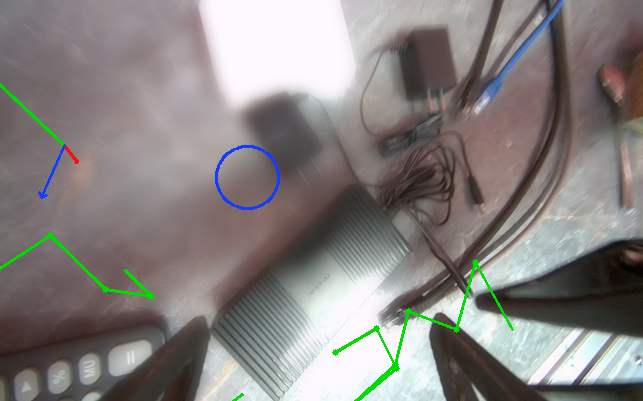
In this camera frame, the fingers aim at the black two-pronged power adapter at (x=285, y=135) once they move up.
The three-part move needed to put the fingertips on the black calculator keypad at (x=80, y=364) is 0.14 m to the left, 0.06 m down and 0.02 m forward.
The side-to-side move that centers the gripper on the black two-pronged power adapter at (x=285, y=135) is 0.02 m to the left.
